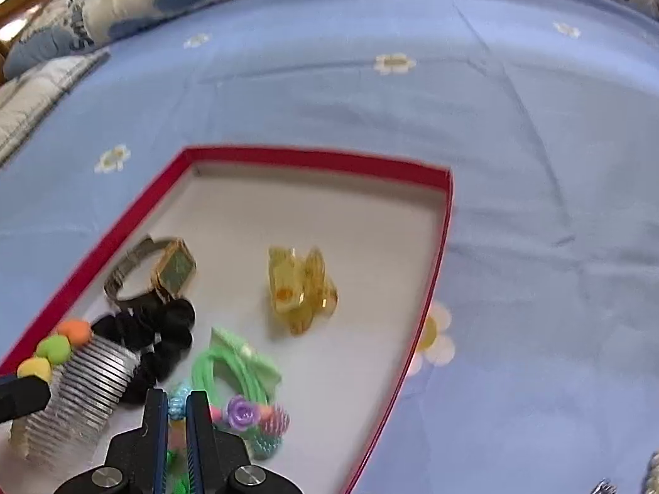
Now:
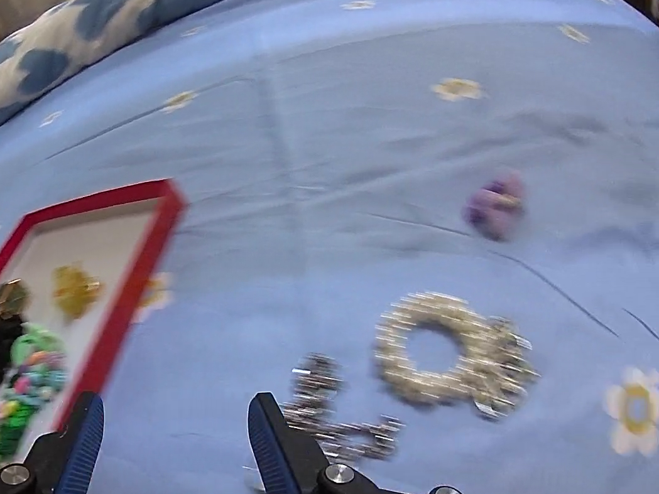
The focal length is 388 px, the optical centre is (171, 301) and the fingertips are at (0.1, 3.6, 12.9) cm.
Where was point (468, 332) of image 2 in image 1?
out of view
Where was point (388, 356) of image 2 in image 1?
out of view
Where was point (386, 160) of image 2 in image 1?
[647, 245]
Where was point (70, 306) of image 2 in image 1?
[299, 317]
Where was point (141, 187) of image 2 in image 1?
[393, 164]
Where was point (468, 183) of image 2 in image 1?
out of view
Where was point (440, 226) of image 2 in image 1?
out of view
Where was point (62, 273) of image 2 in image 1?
[282, 260]
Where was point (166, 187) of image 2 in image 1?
[449, 179]
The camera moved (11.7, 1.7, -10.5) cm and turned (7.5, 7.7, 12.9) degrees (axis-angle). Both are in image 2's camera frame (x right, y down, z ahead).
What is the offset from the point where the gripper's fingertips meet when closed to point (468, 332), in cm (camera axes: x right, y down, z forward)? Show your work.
Match in image 1: out of view, so can't triangulate
Estimated depth ≈ 15.0 cm
Right of the camera ≈ 14.7 cm
Down from the camera ≈ 1.5 cm
From the fingertips = (right, down, depth) - fingertips = (14.7, 1.5, 15.0) - (0.1, 3.6, 12.9) = (14.6, -2.1, 2.1) cm
Would the fingertips close on that exact spot? no
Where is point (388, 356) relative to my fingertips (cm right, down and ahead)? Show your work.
Match in image 1: out of view, so can't triangulate
Estimated depth ≈ 16.6 cm
Right of the camera ≈ 10.5 cm
Down from the camera ≈ 2.7 cm
From the fingertips = (right, down, depth) - fingertips = (10.5, 2.7, 16.6) - (0.1, 3.6, 12.9) = (10.4, -0.9, 3.7) cm
Would the fingertips close on that exact spot? no
